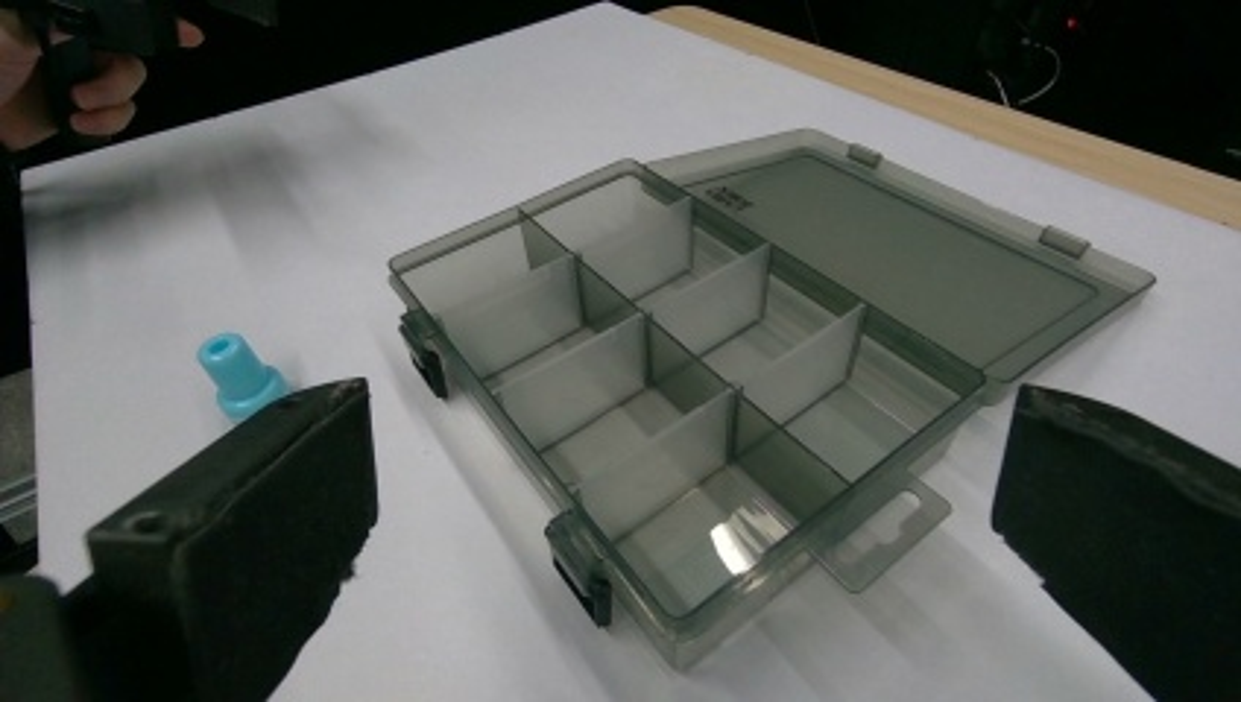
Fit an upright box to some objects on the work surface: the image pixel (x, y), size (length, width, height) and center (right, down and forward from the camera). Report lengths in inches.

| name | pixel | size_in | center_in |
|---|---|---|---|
| gray transparent compartment box | [727, 372] | [10.9, 8.4, 1.6] | [2.7, -1.0, 10.6] |

